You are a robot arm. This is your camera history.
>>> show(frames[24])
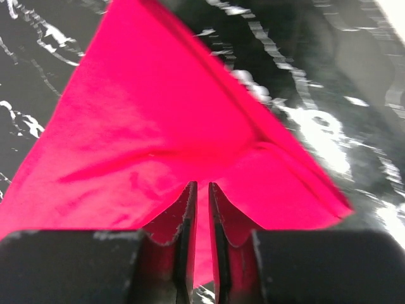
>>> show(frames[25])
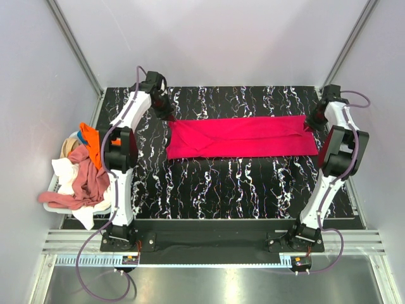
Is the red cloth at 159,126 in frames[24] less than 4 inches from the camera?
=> no
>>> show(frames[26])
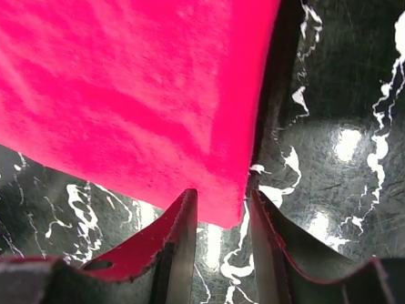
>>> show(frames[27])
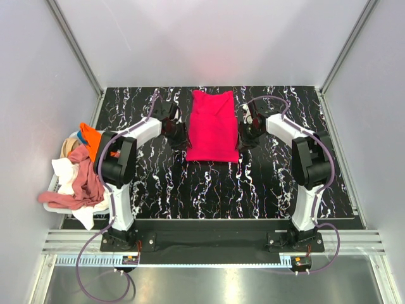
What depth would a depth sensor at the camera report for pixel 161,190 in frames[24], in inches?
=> 8.8
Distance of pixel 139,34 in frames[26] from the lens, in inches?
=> 6.2
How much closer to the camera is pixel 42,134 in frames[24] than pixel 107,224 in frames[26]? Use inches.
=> 2.1
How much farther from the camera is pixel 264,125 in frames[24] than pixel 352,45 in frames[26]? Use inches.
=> 1.7
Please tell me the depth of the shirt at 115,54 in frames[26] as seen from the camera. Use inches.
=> 6.6
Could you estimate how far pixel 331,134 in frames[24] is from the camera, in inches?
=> 6.7
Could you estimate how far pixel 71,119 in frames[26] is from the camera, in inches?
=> 7.9
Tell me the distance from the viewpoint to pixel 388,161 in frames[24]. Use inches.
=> 6.7
